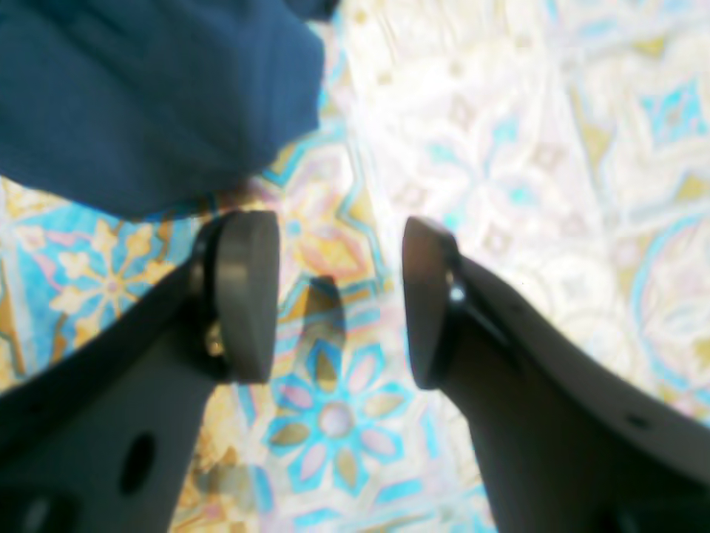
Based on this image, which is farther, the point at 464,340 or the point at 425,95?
the point at 425,95

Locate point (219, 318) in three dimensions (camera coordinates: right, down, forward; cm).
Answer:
(-2.9, 1.1, 8.5)

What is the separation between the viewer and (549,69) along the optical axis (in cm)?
19.2

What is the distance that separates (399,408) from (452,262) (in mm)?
115

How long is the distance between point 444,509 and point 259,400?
95 mm

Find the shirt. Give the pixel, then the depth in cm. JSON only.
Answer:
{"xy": [96, 97], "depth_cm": 18.2}

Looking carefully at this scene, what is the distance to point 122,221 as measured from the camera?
186 millimetres

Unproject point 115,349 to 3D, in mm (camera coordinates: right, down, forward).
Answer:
(-40, 14, 66)

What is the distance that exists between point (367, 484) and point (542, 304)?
11.2cm

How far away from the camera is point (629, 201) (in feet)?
0.620

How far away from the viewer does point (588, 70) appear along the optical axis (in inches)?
7.58

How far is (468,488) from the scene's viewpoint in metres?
0.182

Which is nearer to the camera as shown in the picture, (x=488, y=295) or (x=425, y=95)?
(x=488, y=295)

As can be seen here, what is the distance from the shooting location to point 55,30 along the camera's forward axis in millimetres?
182

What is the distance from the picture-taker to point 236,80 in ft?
0.563

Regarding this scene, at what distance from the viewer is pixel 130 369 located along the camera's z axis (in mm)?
62

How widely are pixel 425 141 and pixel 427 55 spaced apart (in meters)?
0.041
